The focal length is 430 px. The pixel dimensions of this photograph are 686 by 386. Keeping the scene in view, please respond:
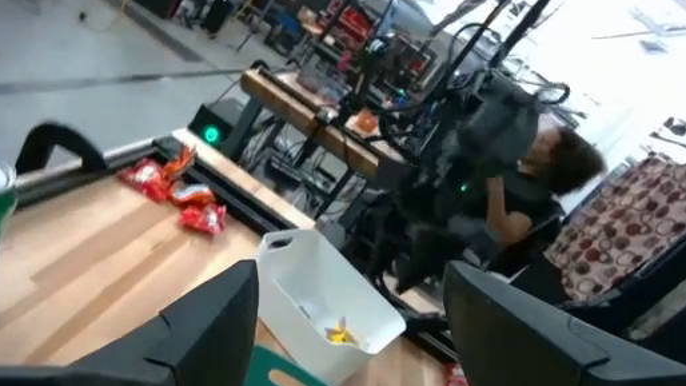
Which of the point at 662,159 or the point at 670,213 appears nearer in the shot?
the point at 670,213

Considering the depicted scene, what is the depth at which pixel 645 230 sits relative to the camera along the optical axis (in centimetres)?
311.9

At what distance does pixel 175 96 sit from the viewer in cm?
352.7

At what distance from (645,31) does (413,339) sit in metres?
4.87

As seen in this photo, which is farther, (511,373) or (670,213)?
(670,213)

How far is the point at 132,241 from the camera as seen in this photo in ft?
1.65

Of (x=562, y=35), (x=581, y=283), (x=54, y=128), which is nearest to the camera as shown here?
(x=54, y=128)

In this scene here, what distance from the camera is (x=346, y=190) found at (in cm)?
287.5

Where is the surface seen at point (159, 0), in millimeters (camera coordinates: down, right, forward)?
(-2242, -2143, 4969)

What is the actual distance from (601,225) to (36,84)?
3989 millimetres

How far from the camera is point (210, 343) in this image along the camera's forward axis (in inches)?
2.68

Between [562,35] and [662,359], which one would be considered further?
[562,35]

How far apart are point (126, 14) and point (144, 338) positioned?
17.705 feet

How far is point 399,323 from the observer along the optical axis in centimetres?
56.4

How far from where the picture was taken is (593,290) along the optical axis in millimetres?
3197

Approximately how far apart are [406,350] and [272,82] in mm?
1398

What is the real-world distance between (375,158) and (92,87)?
214.5 centimetres

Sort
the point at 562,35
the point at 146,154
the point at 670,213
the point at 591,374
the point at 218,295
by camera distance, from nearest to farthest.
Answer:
the point at 591,374
the point at 218,295
the point at 146,154
the point at 670,213
the point at 562,35

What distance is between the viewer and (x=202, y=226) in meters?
0.60

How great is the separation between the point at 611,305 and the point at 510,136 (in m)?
0.40

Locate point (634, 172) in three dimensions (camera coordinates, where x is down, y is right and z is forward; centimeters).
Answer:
(-15.0, 222.8, 343.6)

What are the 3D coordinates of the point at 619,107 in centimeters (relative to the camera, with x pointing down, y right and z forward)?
(-85.2, 276.9, 451.0)

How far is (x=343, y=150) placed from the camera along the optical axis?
1.70 meters
